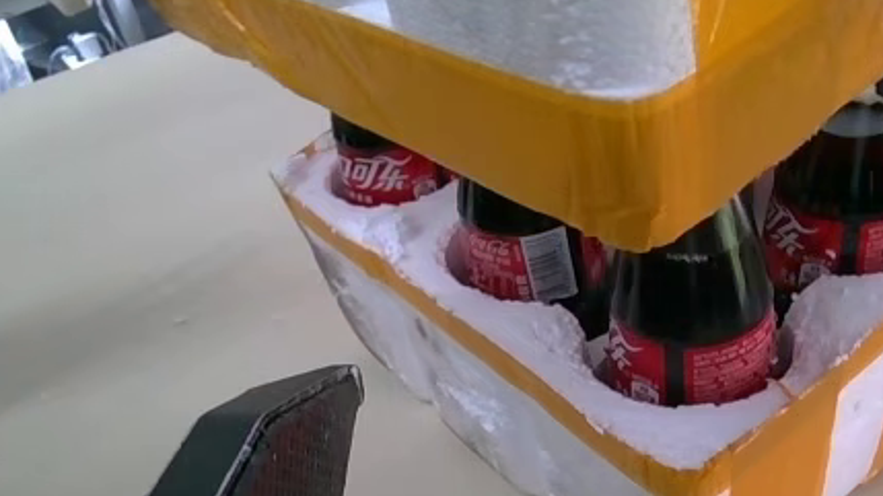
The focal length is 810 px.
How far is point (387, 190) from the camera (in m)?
0.34
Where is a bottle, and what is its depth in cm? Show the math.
Pixel: (692, 322)
Endpoints: (612, 301), (770, 301)
Apparent size = 770 − 612 = 158 px
Real size ≈ 4.6 cm
Depth = focal length × real size / apparent size = 810 × 4.6 / 158 = 23.6 cm
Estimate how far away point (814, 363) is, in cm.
24.1
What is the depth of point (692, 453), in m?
0.23
